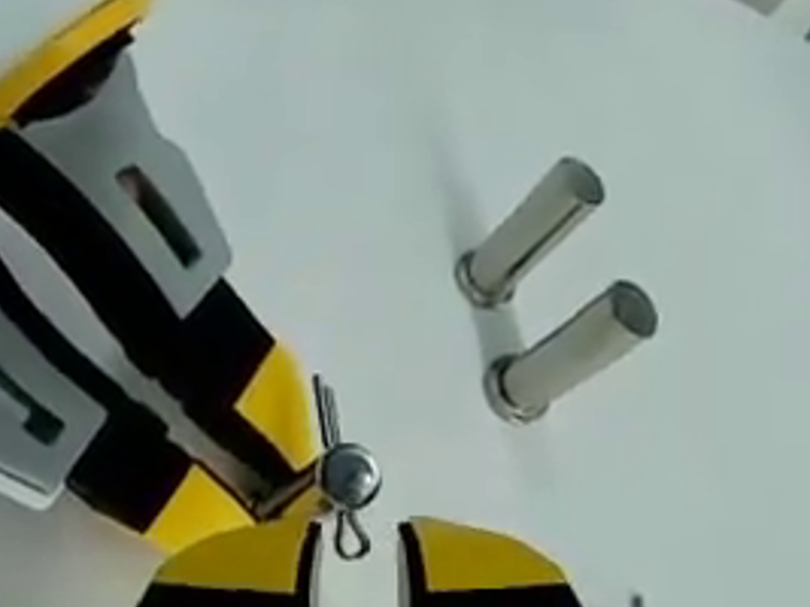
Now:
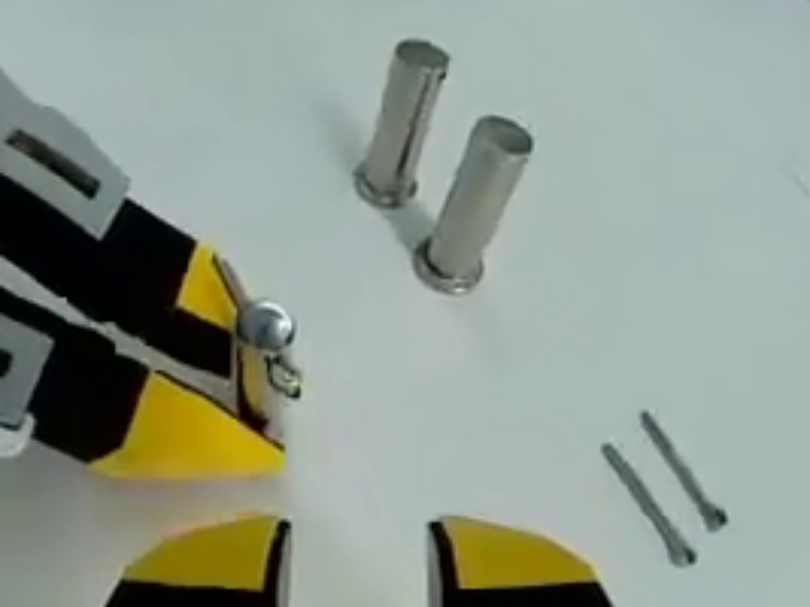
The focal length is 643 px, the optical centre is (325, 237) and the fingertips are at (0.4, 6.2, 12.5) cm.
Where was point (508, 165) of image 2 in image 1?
[623, 340]
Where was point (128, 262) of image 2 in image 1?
[201, 348]
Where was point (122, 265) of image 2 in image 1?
[195, 348]
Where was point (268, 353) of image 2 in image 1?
[338, 504]
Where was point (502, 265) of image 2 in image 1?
[569, 416]
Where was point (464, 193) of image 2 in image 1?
[568, 341]
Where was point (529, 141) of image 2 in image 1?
[652, 323]
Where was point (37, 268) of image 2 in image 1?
[120, 317]
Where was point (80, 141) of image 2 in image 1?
[194, 193]
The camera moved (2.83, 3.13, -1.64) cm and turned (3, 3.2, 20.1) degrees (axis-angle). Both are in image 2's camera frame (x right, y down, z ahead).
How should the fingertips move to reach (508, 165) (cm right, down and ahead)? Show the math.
Same point in image 1: (623, 340)
Lens distortion: noticeable, but triangulation still works here
With the camera's turn undone = (623, 340) rotated by (-3, -3.2, -20.1) degrees = (605, 270)
Parallax in y = 270 − 165 = 105 px
Pixels from centre = 270 − 237 = 33 px
Depth = (focal length × move down − pixels from centre × move ahead) / parallax = (643 × 3.13 − 33 × (-1.64)) / 105 = (2012.59 − (-54.12)) / 105 = 2066.71 / 105 = 19.7 cm
Right of the camera ≈ 5.8 cm
Down from the camera ≈ -2.3 cm
Offset = (right, down, depth) − fingertips = (5.8, -2.3, 19.7) − (0.4, 6.2, 12.5) = (5.4, -8.5, 7.2) cm
If I closed now, would that point be between the fingertips? no
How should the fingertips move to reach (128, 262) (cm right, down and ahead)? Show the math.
Same point in image 1: (201, 348)
Lens distortion: small
With the camera's turn undone = (201, 348) rotated by (-3, -3.2, -20.1) degrees = (215, 427)
Parallax in y = 427 − 262 = 165 px
Pixels from centre = 427 − 237 = 190 px
Depth = (focal length × move down − pixels from centre × move ahead) / parallax = (643 × 3.13 − 190 × (-1.64)) / 165 = (2012.59 − (-311.6)) / 165 = 2324.19 / 165 = 14.1 cm
Right of the camera ≈ -4.5 cm
Down from the camera ≈ 0.6 cm
Offset = (right, down, depth) − fingertips = (-4.5, 0.6, 14.1) − (0.4, 6.2, 12.5) = (-4.9, -5.6, 1.6) cm
If I closed now, would that point be between the fingertips? no
